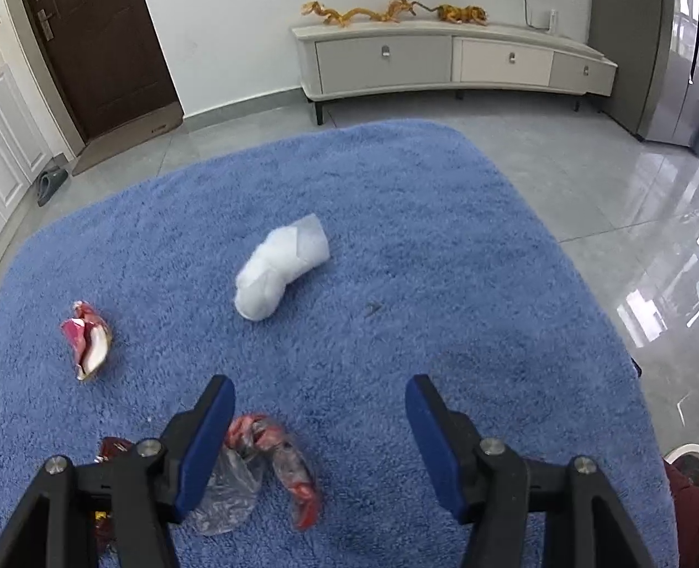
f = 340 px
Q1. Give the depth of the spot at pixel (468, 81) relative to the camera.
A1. 1281 millimetres

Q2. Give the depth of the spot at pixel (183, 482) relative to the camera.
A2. 61 millimetres

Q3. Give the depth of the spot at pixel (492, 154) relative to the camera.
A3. 1130 millimetres

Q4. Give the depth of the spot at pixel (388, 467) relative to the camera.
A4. 148 millimetres

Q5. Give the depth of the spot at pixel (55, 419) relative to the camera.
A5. 161 millimetres

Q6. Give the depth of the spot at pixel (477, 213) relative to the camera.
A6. 251 millimetres

